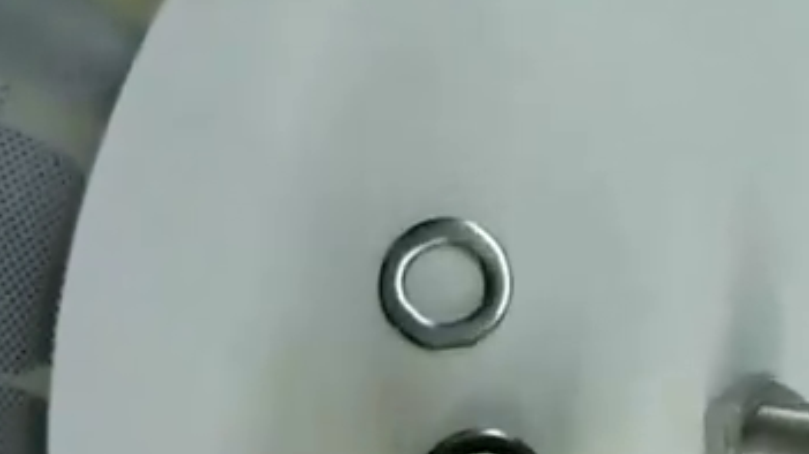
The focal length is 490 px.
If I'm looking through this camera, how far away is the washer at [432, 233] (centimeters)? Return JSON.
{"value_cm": 13}
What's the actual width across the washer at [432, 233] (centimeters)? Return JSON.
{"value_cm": 3}
